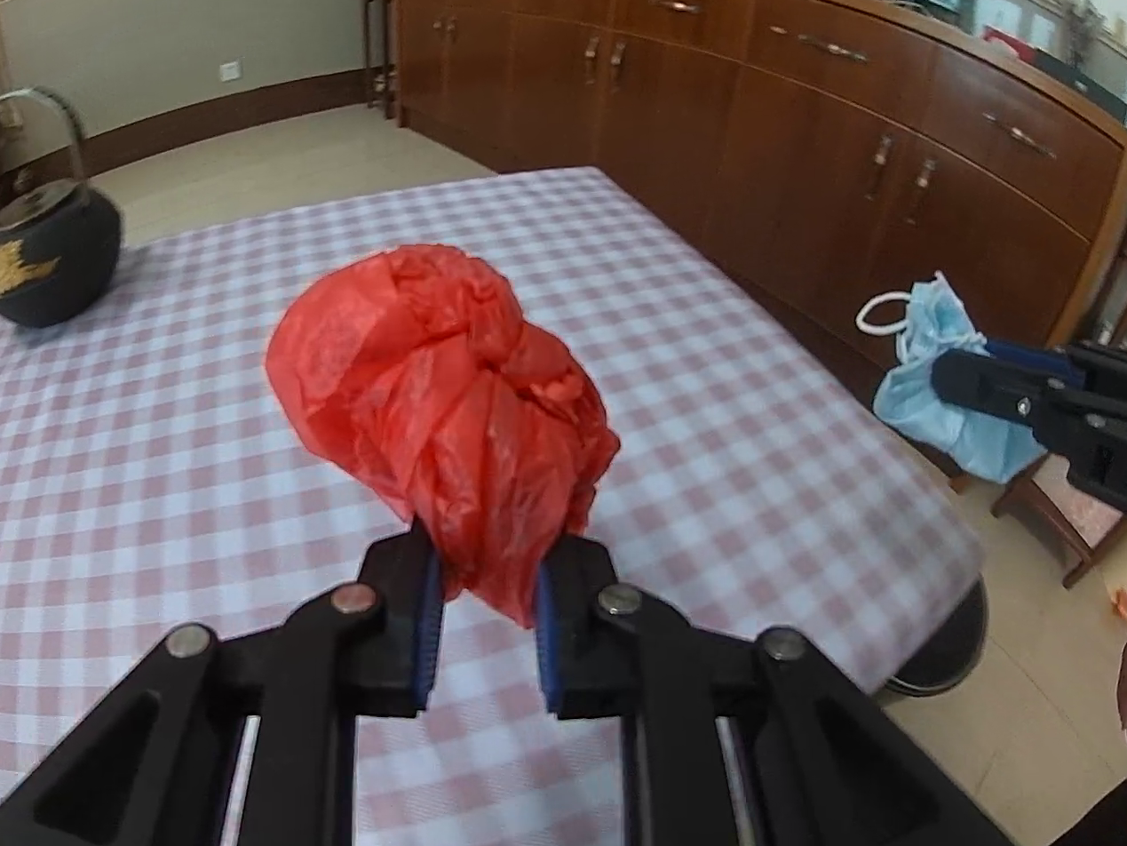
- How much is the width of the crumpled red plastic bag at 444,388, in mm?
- From the image, the width of the crumpled red plastic bag at 444,388 is estimated at 49mm.
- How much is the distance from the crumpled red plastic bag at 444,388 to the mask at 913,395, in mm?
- The direct distance between the crumpled red plastic bag at 444,388 and the mask at 913,395 works out to 154mm.
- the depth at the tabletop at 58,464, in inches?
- Seen from the camera, the tabletop at 58,464 lies at a depth of 9.6in.
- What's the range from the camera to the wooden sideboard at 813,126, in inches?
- Looking through the camera, the wooden sideboard at 813,126 is about 32.3in away.
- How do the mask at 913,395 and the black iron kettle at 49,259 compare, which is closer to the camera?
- Of the two, the mask at 913,395 and the black iron kettle at 49,259, the one nearest the camera is the mask.
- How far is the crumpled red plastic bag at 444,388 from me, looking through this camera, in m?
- The camera sees the crumpled red plastic bag at 444,388 at a depth of 0.097m.
